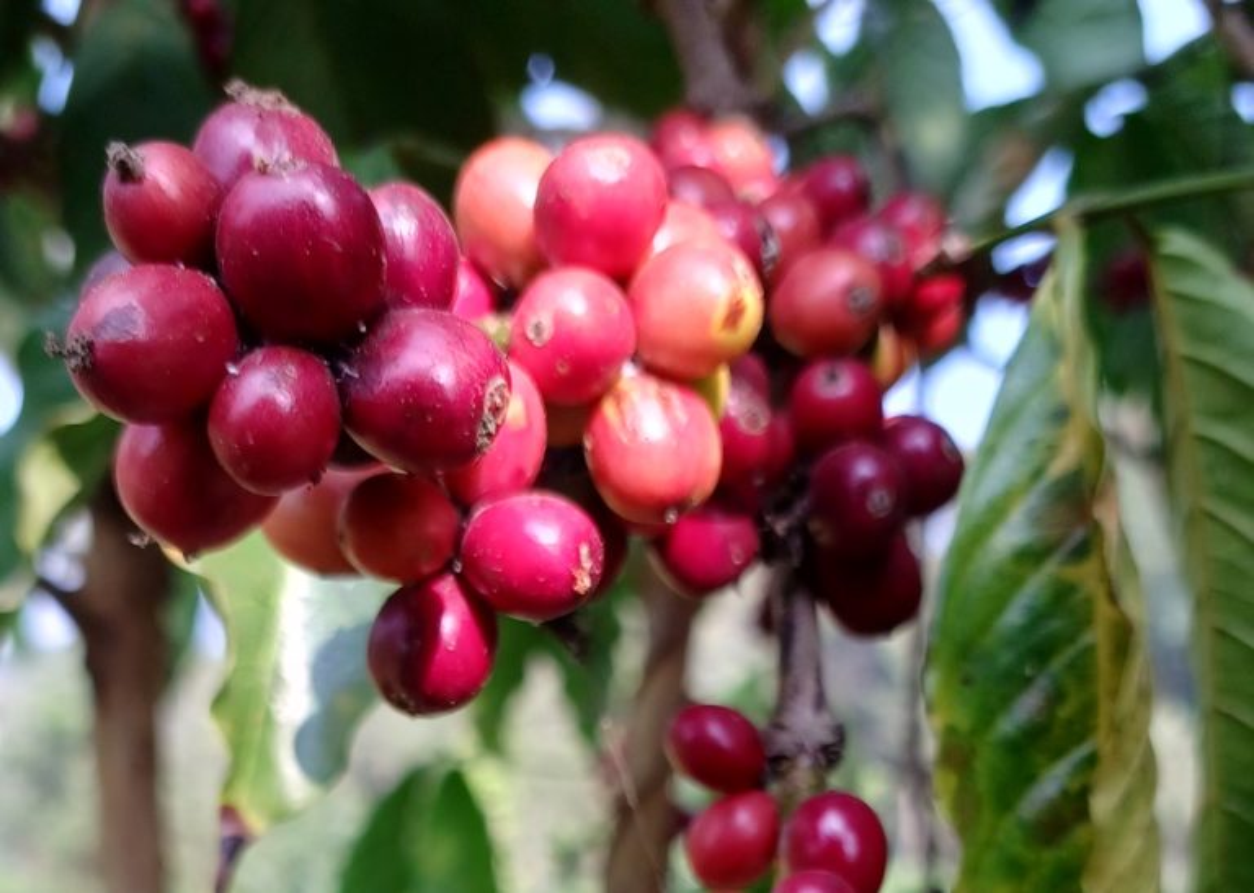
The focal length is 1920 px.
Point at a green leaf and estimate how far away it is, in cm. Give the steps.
Position in the image: (286, 675)
Opposite edges: (263, 537), (286, 815)
Size in pixels = sqrt((286 - 263)^2 + (815 - 537)^2) = 279 px
True size: about 3.5 cm
Depth = focal length * true size / size in pixels = 1920 * 3.5 / 279 = 24.1 cm
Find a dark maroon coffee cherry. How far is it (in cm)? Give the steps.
Position in the image: (302, 253)
Opposite edges: (262, 173), (345, 337)
Size in pixels = sqrt((345 - 262)^2 + (337 - 173)^2) = 184 px
True size: about 1.6 cm
Depth = focal length * true size / size in pixels = 1920 * 1.6 / 184 = 16.7 cm
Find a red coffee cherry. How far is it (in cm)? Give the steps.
Position in the image: (151, 343)
Opposite edges: (71, 374), (231, 312)
Size in pixels = sqrt((231 - 71)^2 + (374 - 312)^2) = 172 px
True size: about 1.4 cm
Depth = focal length * true size / size in pixels = 1920 * 1.4 / 172 = 15.6 cm
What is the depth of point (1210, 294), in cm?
24.7
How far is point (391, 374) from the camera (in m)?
0.16
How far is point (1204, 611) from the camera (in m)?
0.24
